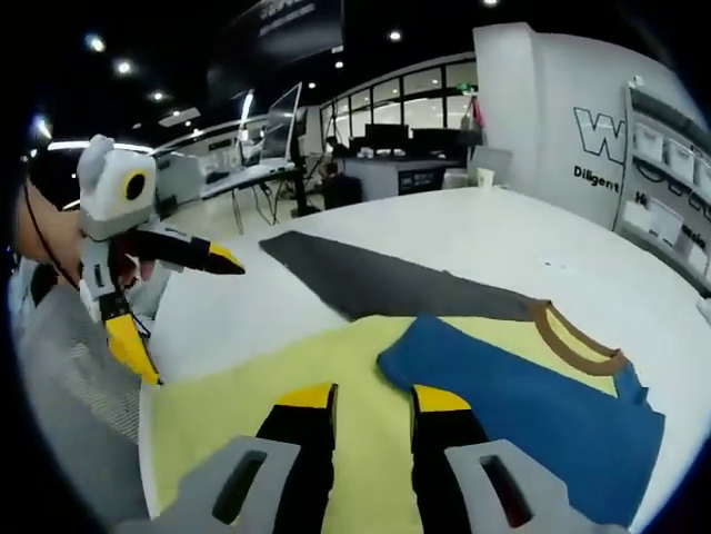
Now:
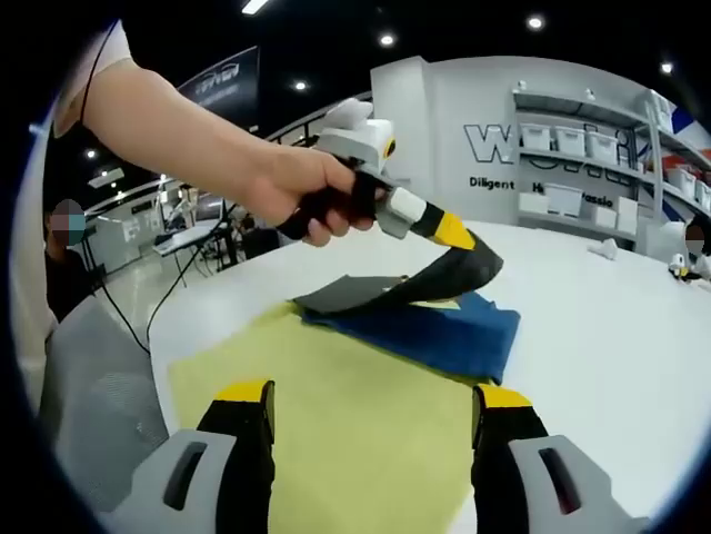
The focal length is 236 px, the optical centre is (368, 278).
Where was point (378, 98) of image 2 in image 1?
[482, 60]
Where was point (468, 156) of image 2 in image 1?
[575, 141]
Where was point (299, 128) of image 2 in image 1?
[393, 80]
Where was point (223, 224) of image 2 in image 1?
[290, 165]
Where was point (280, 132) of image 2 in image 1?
[372, 83]
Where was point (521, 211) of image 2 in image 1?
[625, 222]
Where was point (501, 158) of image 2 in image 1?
[609, 155]
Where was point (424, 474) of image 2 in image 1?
out of view
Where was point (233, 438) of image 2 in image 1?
on the gripper
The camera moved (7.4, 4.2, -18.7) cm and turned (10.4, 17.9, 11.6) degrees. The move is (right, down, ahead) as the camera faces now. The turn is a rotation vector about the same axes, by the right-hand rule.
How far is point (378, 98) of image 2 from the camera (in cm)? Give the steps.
In image 1: (482, 60)
Lens distortion: too large to triangulate
Depth by eye: about 230.4 cm
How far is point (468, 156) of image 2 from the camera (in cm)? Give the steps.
In image 1: (575, 141)
Lens distortion: too large to triangulate
Depth by eye: about 223.4 cm
